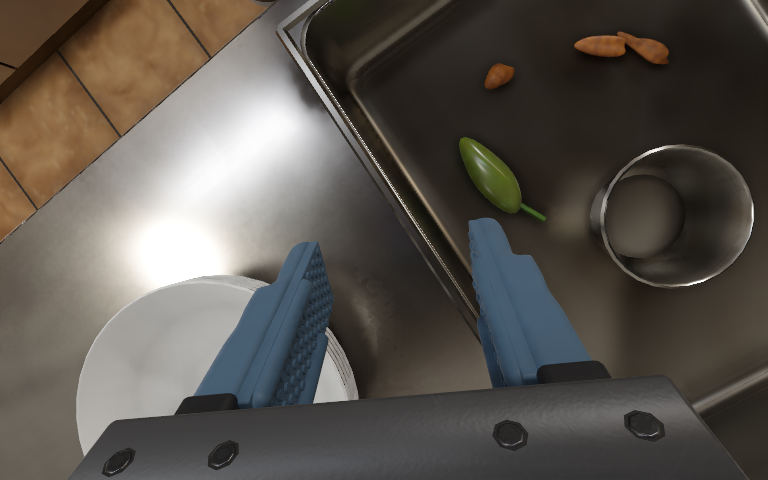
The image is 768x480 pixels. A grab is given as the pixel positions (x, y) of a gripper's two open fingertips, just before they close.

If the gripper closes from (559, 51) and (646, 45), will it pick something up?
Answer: No

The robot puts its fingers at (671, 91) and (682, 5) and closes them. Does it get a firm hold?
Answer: No

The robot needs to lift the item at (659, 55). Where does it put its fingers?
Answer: [[613, 80], [624, 18]]

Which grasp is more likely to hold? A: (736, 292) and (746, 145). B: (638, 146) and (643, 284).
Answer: B

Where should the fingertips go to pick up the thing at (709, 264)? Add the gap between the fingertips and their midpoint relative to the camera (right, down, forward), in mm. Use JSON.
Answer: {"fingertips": [[632, 284], [643, 146]], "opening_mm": 90, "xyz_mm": [166, -15, 259]}

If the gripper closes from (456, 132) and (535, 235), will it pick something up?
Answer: Yes

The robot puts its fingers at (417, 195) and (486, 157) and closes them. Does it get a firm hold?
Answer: No

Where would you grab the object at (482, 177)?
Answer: [[465, 203], [524, 164]]

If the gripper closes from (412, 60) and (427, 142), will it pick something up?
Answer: No

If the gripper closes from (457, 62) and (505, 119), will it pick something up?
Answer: No

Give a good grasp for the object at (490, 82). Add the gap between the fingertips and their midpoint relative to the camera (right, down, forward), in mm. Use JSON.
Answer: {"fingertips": [[473, 66], [524, 90]], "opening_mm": 37, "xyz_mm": [76, -107, 262]}

